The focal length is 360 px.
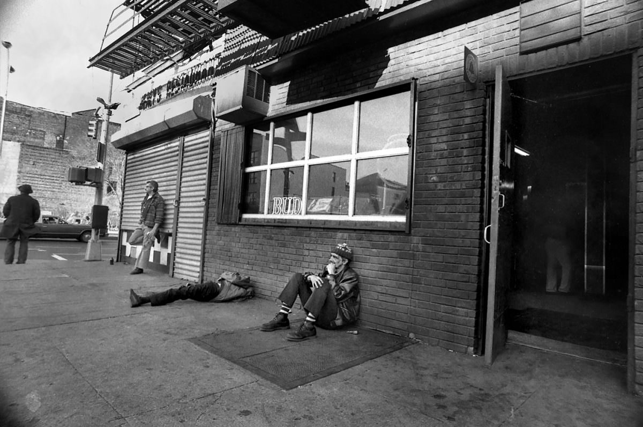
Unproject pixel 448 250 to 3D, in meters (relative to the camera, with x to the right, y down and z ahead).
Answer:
(1.37, 0.39, 3.86)

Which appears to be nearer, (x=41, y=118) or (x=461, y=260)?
(x=461, y=260)

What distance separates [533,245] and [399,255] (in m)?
3.90

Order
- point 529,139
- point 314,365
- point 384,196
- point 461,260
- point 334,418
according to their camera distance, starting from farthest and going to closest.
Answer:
point 529,139 > point 384,196 > point 461,260 > point 314,365 > point 334,418

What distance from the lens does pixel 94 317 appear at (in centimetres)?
449

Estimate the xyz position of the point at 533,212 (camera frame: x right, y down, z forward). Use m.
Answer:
(4.02, -0.03, 6.80)

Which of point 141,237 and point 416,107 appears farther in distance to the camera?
point 141,237

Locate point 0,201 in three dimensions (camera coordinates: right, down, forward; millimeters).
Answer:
(-6759, -242, 7559)

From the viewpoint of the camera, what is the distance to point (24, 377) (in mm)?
2678

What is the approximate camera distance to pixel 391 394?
268 cm

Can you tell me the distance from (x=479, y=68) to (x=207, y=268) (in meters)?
5.78

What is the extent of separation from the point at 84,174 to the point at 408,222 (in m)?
10.6

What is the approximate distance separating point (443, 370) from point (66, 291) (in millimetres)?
6057

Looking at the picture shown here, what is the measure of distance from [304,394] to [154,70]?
1098 centimetres

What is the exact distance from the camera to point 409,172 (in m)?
4.25

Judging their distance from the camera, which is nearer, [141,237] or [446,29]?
[446,29]

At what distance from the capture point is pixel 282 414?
2.29 meters

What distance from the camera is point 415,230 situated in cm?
413

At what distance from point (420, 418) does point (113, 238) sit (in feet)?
89.1

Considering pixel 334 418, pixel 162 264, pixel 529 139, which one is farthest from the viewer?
pixel 162 264

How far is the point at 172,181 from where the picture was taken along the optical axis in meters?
8.70

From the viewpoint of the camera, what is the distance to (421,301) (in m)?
3.99

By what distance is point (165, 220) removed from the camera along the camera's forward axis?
28.5 ft
